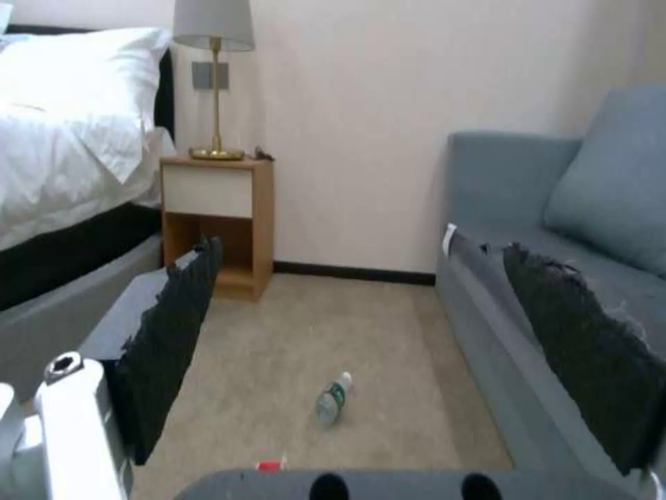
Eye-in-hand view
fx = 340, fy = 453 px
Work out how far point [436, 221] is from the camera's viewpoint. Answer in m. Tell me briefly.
1.65 metres from the camera.
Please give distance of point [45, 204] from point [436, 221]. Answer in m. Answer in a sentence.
It comes to 1.48 metres.
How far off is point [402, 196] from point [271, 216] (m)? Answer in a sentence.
It's about 0.64 metres.
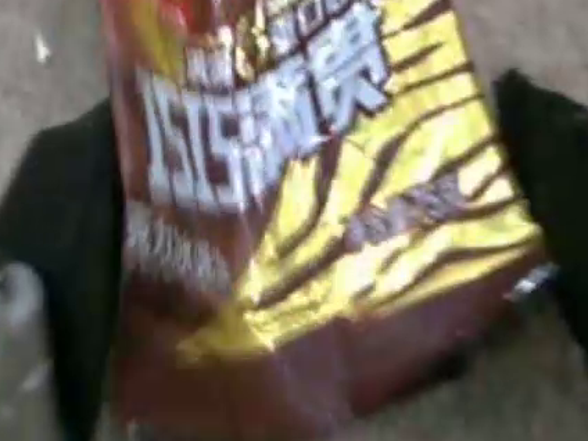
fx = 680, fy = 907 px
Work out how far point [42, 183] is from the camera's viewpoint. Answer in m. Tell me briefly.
0.10 metres from the camera.
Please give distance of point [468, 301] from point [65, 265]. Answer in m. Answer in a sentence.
It comes to 0.07 metres.
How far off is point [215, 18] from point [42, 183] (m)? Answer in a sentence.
It's about 0.04 metres.
